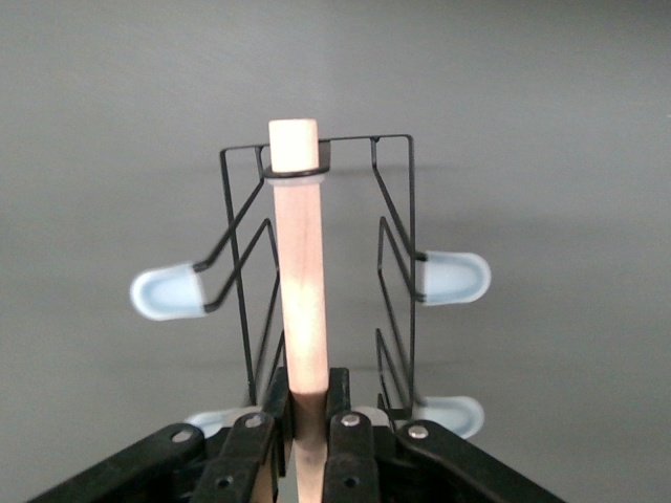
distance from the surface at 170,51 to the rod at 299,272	38.8 cm
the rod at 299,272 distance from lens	12.5 cm
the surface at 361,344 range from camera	50.8 cm
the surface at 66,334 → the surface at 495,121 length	56.6 cm
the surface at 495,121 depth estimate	42.9 cm
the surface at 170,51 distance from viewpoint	40.8 cm
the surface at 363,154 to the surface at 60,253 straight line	37.0 cm
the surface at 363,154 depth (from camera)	43.9 cm
